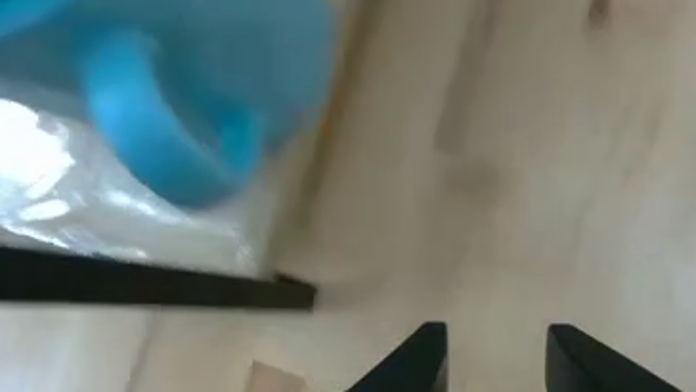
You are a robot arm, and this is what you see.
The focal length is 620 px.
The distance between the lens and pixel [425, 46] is 25 cm.
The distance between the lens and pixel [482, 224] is 22 cm.
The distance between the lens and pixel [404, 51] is 25 cm.
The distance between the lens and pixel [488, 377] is 21 cm.
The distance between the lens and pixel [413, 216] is 23 cm.
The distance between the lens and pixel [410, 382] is 8 cm.
